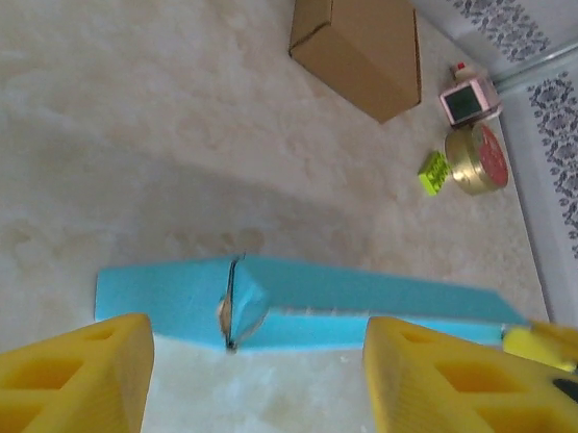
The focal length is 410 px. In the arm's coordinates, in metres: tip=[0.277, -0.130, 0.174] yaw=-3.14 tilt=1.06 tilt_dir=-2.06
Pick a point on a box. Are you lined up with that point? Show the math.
Box: at (353, 36)
Where the gripper would land, going straight down: (54, 350)
Gap right in the image ≈ 0.196 m
Gap up in the image ≈ 0.283 m
Image right, in the arm's axes = (cos(yaw), sin(yaw)) = (cos(-3.14), sin(-3.14)) = (-1.000, -0.002)
Image up, in the arm's axes = (-sin(yaw), cos(yaw)) = (0.002, -1.000)
Move = gap right × image right + gap up × image up = 0.196 × (-1.000, -0.002) + 0.283 × (0.002, -1.000) = (-0.195, -0.283) m
New position = tip + move = (0.277, -0.130) + (-0.195, -0.283) = (0.082, -0.413) m
Distance to move = √((-0.195)² + (-0.283)²) = 0.344 m
Lined up (within 0.02 m)? 0.344 ≥ 0.02, so no
